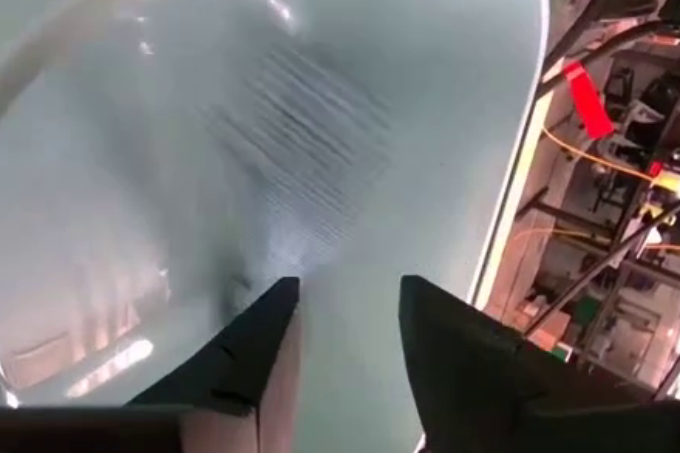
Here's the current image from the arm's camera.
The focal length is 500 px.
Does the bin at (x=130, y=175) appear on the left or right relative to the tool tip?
left
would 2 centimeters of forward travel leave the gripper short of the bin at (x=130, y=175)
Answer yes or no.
yes
